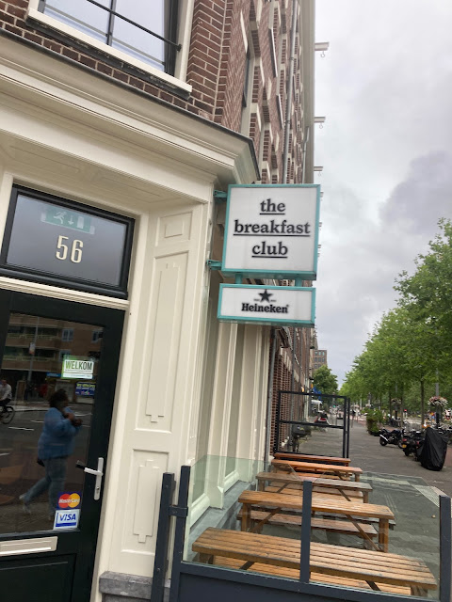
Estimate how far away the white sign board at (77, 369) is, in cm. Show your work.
Edges: (61, 367), (94, 367)
Physical span ≈ 28.6 cm
Apparent span = 94 - 61 = 33 px
Focal length ≈ 480 px
Depth = focal length * physical span / apparent span = 480 * 28.6 / 33 = 416.0 cm
